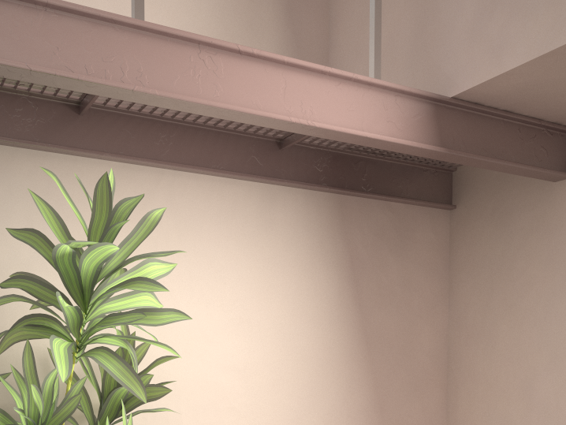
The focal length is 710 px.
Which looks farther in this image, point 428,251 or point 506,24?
point 428,251

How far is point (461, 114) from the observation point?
293cm

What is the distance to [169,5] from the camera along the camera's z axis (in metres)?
3.30

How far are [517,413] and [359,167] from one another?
136 centimetres

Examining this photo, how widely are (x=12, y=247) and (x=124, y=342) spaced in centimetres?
66

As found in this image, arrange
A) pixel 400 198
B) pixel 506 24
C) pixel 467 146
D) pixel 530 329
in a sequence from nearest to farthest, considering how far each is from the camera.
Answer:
pixel 506 24
pixel 467 146
pixel 530 329
pixel 400 198

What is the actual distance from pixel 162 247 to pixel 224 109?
0.80 meters

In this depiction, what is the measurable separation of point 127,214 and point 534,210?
197 cm

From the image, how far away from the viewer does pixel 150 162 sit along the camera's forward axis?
2970mm

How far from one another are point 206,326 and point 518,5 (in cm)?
162

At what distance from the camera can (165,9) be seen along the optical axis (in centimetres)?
329

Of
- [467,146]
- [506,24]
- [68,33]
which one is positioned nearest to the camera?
[68,33]

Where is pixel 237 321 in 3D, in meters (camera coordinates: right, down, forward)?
(-0.20, 0.46, 3.08)

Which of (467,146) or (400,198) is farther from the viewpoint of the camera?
(400,198)

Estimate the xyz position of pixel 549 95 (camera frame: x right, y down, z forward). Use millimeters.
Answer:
(986, -413, 2862)

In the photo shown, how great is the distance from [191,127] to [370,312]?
3.85 ft

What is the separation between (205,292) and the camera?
3.03 meters

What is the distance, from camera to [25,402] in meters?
1.94

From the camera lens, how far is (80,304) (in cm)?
217

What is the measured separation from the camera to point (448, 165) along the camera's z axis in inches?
146

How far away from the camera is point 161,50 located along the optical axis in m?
2.34

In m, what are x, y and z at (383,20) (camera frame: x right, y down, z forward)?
(0.42, -0.77, 3.32)

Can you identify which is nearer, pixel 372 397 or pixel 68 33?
pixel 68 33
